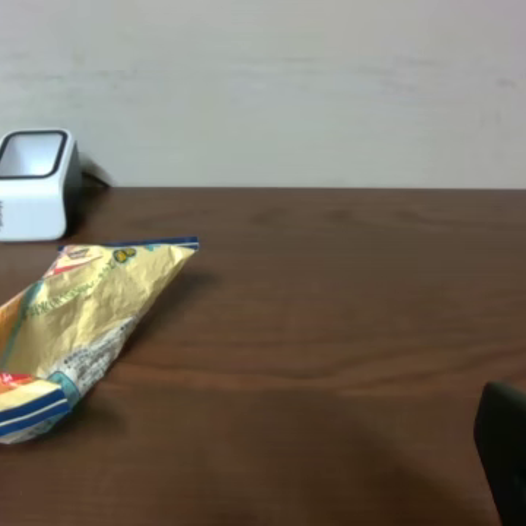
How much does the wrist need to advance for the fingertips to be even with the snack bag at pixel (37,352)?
19.0 centimetres
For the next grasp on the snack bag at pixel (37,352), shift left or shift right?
left
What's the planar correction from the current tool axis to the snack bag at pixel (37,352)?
left: 12.8 centimetres, down: 11.7 centimetres
